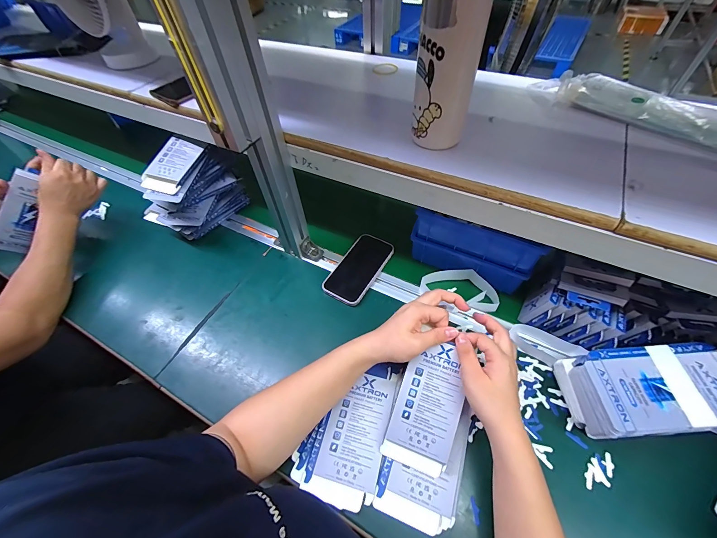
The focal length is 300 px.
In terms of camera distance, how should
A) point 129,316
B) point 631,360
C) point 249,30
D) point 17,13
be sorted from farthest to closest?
1. point 17,13
2. point 129,316
3. point 631,360
4. point 249,30

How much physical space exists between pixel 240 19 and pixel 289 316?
1.289 ft

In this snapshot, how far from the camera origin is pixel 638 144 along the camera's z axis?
1.211 ft

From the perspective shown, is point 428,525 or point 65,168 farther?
point 65,168

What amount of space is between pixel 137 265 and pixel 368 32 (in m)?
0.647

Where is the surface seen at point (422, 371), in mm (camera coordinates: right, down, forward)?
(82, 132, 390)

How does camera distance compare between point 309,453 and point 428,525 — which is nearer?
point 428,525

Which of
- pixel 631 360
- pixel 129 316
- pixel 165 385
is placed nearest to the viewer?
pixel 631 360

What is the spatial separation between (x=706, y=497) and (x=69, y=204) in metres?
1.033

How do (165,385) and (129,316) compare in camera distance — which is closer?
(165,385)

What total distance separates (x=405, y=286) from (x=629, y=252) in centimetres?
31.5

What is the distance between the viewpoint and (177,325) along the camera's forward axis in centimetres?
51.6

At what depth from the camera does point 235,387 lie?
1.482 feet

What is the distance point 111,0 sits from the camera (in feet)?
1.671

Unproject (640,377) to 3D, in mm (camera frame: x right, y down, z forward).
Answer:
(329, 127, 356)

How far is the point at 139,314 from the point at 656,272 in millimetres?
759

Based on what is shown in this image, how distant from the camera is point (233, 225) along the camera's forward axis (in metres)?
0.661

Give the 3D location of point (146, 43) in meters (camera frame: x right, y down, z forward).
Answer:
(-0.421, -0.447, 0.602)

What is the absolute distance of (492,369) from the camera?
0.347 metres

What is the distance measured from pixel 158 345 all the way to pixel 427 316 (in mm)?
432

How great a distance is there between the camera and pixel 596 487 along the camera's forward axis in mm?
357

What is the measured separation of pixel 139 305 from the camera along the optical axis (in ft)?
1.817

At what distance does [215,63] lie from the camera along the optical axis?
0.301 metres
